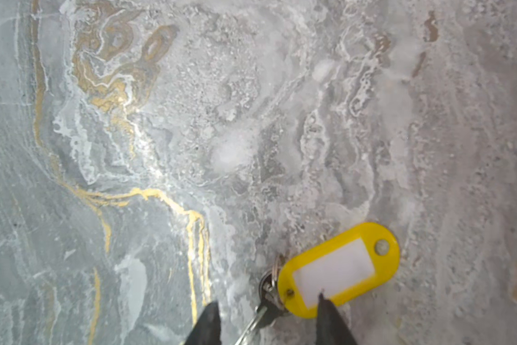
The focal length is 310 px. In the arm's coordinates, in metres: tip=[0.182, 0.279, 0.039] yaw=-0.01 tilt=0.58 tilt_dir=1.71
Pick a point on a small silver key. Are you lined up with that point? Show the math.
Small silver key: pixel (269, 310)
Going straight down, the gripper lands at: (271, 285)
Offset right in the image ≈ -0.001 m
Offset up in the image ≈ -0.009 m
Image right, in the arm's axes = (cos(yaw), sin(yaw)) = (cos(-0.01), sin(-0.01)) = (1.000, -0.010)
Image up, in the arm's axes = (-sin(yaw), cos(yaw)) = (0.010, 1.000)
Move = offset right × image right + offset up × image up = -0.001 × (1.000, -0.010) + (-0.009) × (0.010, 1.000) = (-0.001, -0.009) m
New position = tip + move = (0.182, 0.279) + (-0.001, -0.009) = (0.181, 0.270) m
Distance to move = √((-0.001)² + (-0.009)²) = 0.009 m
Lined up (within 0.02 m)? 0.009 < 0.02, so yes
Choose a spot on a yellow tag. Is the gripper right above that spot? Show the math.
Yellow tag: pixel (352, 262)
Going straight down, the gripper lands at: (271, 285)
Offset right in the image ≈ 0.032 m
Offset up in the image ≈ 0.009 m
Image right, in the arm's axes = (cos(yaw), sin(yaw)) = (cos(-0.01), sin(-0.01)) = (1.000, -0.010)
Image up, in the arm's axes = (-sin(yaw), cos(yaw)) = (0.010, 1.000)
Move = offset right × image right + offset up × image up = 0.032 × (1.000, -0.010) + 0.009 × (0.010, 1.000) = (0.032, 0.009) m
New position = tip + move = (0.182, 0.279) + (0.032, 0.009) = (0.214, 0.288) m
Distance to move = √(0.032² + 0.009²) = 0.033 m
Lined up (within 0.02 m)? 0.033 ≥ 0.02, so no
